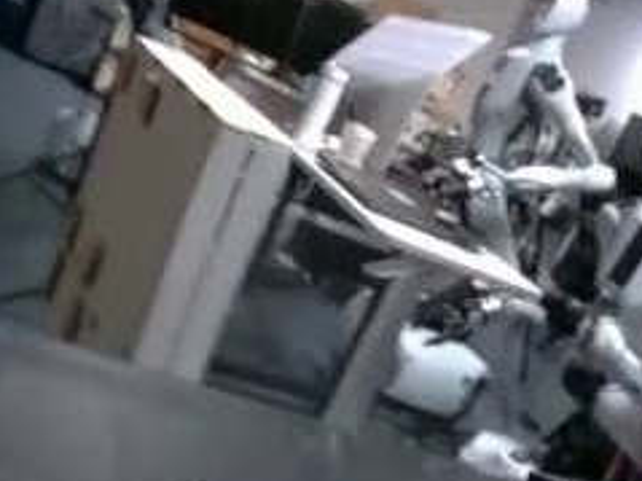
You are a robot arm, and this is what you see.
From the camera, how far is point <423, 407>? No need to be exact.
About 3.0 m.
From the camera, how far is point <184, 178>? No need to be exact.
About 1.3 m.
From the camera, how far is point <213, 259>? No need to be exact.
About 1.3 m.
